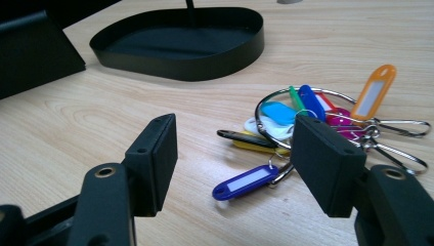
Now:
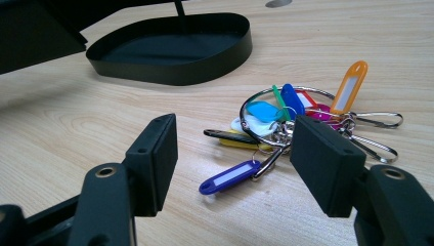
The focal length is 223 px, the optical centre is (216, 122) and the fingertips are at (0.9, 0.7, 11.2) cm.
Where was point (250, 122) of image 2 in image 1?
[265, 124]
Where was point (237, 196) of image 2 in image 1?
[253, 203]
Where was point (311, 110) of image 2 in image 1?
[331, 114]
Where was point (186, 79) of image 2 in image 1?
[195, 75]
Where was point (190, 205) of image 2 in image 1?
[202, 210]
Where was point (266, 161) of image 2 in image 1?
[285, 167]
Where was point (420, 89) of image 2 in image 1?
out of view
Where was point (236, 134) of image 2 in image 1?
[251, 136]
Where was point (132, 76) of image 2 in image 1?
[138, 69]
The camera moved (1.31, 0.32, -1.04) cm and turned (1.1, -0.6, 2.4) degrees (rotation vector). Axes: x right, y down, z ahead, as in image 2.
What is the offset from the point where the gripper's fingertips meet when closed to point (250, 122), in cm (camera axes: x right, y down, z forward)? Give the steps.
Same point in image 1: (265, 124)
Lens distortion: small
Without the rotation = (265, 124) rotated by (-1.1, 0.6, -2.4) degrees = (268, 126)
Shift in x = 268 - 250 = 18 px
Pixels from centre = 268 - 216 = 52 px
Depth = (focal length * move right - pixels from centre * move ahead) / shift = (223 * 1.31 - 52 * (-1.04)) / 18 = (292.13 - (-54.08)) / 18 = 346.21 / 18 = 19.2 cm
Right of the camera = (x - centre x) * depth / focal length = (250 - 216) * 19.2 / 223 = 2.9 cm
Down from the camera = (y - centre y) * depth / focal length = (122 - 122) * 19.2 / 223 = 0.0 cm
From the fingertips = (right, down, depth) - fingertips = (2.9, 0.0, 19.2) - (0.9, 0.7, 11.2) = (2.0, -0.7, 8.0) cm
Between the fingers? no
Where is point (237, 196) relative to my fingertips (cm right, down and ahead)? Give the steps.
Same point in image 1: (253, 203)
Lens distortion: small
Without the rotation = (253, 203) rotated by (-1.1, 0.6, -2.4) degrees = (259, 206)
Shift in x = 259 - 237 = 22 px
Pixels from centre = 259 - 216 = 43 px
Depth = (focal length * move right - pixels from centre * move ahead) / shift = (223 * 1.31 - 43 * (-1.04)) / 22 = (292.13 - (-44.72)) / 22 = 336.85 / 22 = 15.3 cm
Right of the camera = (x - centre x) * depth / focal length = (237 - 216) * 15.3 / 223 = 1.4 cm
Down from the camera = (y - centre y) * depth / focal length = (196 - 122) * 15.3 / 223 = 5.1 cm
From the fingertips = (right, down, depth) - fingertips = (1.4, 5.1, 15.3) - (0.9, 0.7, 11.2) = (0.5, 4.4, 4.1) cm
Between the fingers? no
